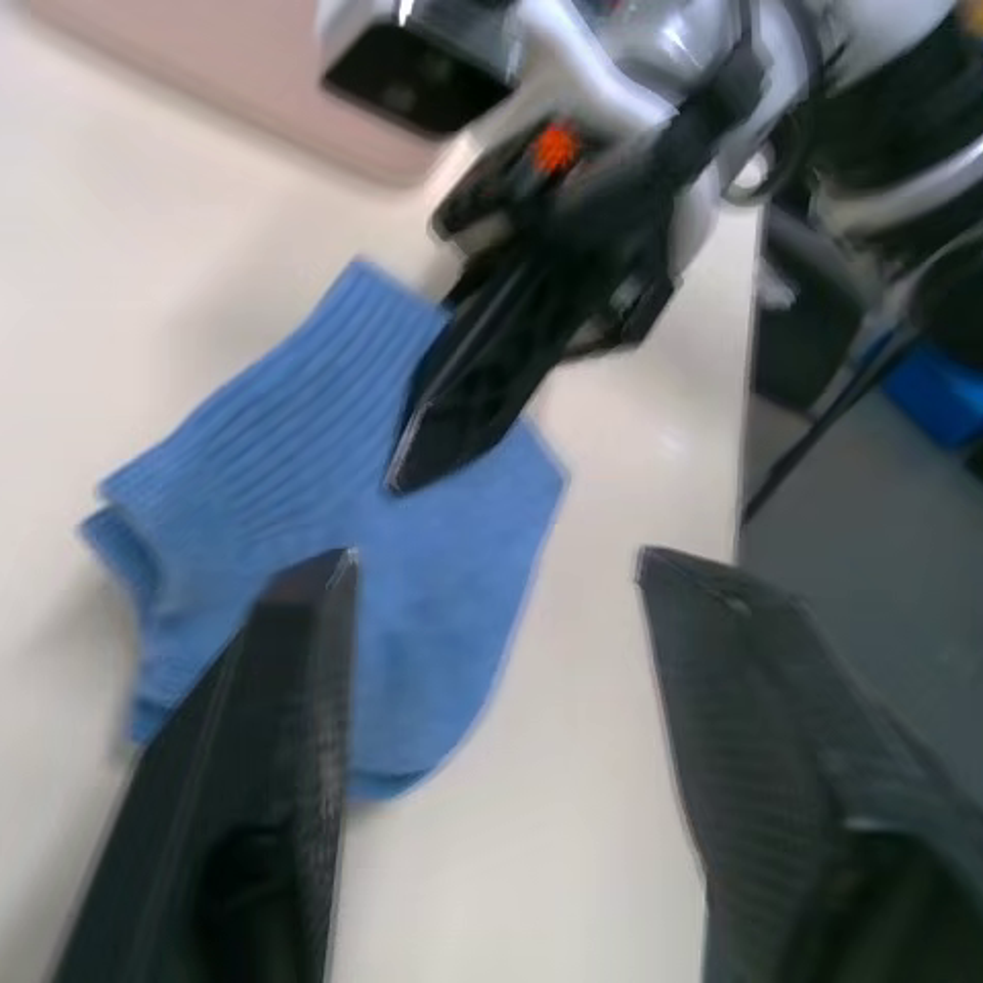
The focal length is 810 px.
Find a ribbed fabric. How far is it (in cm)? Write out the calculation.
Position in the image: (267, 482)
Endpoints: (191, 414), (465, 729)
Size in pixels = sqrt((465 - 191)**2 + (729 - 414)**2) = 417 px
Real size ~ 9.6 cm
Distance from the camera = focal length * real size / size in pixels = 810 * 9.6 / 417 = 18.6 cm
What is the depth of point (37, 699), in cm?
18.2
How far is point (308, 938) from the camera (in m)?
0.064
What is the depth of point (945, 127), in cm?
26.2
